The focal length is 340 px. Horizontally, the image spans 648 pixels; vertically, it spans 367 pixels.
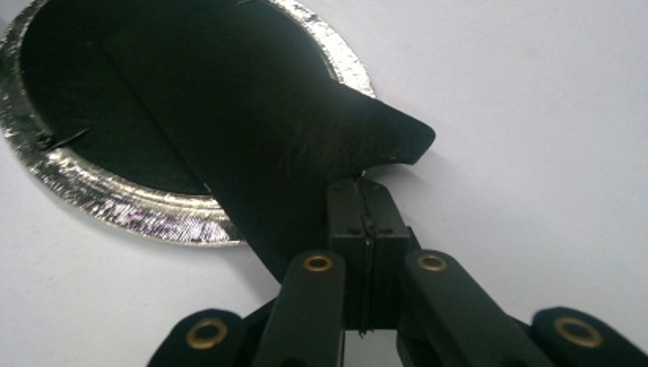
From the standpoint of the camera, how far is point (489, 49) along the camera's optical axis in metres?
0.158

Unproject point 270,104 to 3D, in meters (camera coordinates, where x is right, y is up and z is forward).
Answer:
(-0.019, 0.028, 0.122)

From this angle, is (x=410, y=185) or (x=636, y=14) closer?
(x=410, y=185)

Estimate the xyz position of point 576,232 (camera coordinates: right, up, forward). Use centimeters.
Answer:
(8.6, -1.7, 11.6)

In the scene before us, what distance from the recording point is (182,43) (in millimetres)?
144

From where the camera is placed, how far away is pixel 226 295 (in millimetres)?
104

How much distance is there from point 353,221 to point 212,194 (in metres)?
0.044

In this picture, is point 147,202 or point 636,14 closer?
point 147,202

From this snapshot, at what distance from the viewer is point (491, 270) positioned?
0.359 ft

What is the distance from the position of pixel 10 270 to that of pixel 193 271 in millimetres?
57

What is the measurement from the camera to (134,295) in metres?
0.103

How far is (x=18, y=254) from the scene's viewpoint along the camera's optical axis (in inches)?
4.30

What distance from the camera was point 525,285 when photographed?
0.107m

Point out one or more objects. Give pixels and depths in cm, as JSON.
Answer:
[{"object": "black flexible sheet", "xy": [290, 131], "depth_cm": 11.4}]

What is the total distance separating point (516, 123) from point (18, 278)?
0.184m

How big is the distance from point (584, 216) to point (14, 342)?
0.603 ft

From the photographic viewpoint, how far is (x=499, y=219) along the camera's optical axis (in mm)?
118

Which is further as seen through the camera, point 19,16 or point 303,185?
point 19,16
